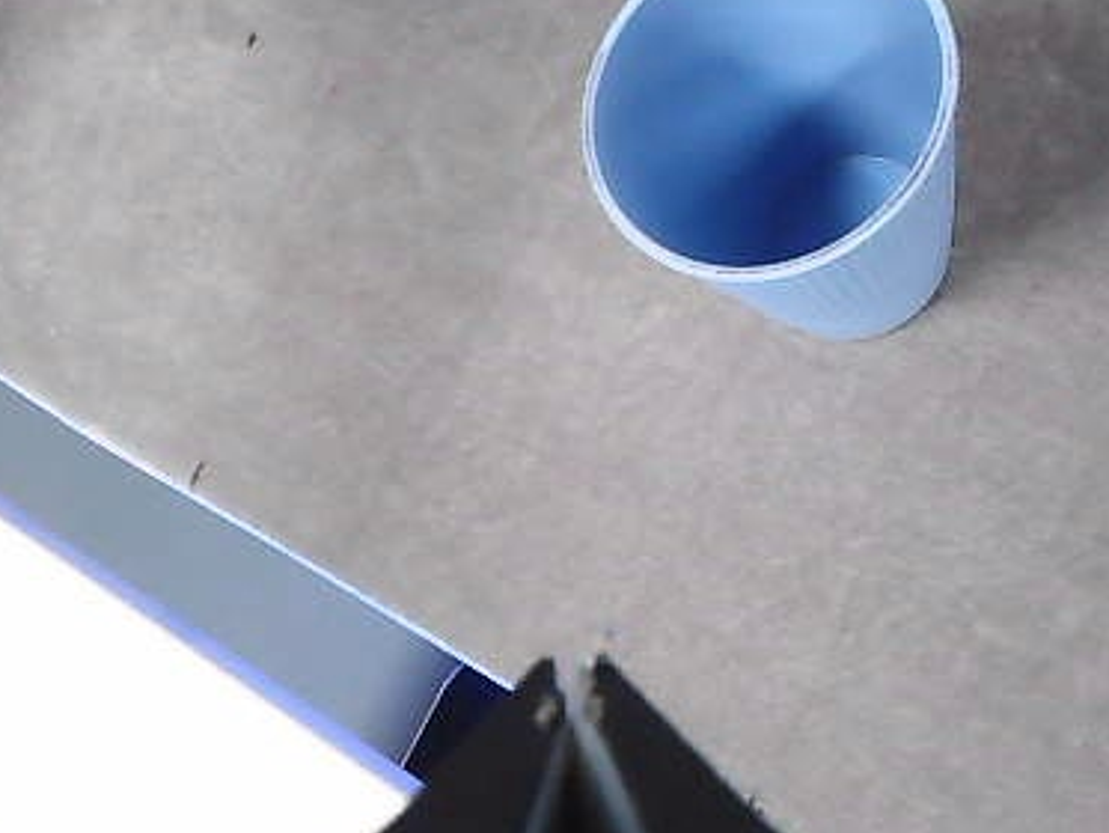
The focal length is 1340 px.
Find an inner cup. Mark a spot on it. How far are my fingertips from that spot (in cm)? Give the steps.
Where the fingertips would meet: at (572, 692), depth ≈ 13.4 cm
Inner cup: at (771, 81), depth ≈ 33.5 cm
Ahead = object depth − fingertip depth = 33.5 − 13.4 = 20.1 cm
Right of the fingertips ≈ 4.9 cm
Down from the fingertips ≈ -11.4 cm
Straight-line distance = √(ahead² + right² + down²) = √(20.1² + 4.9² + (-11.4)²) = 23.6 cm
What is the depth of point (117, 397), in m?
0.48
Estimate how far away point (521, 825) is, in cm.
9.6
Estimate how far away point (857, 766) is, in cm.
36.3
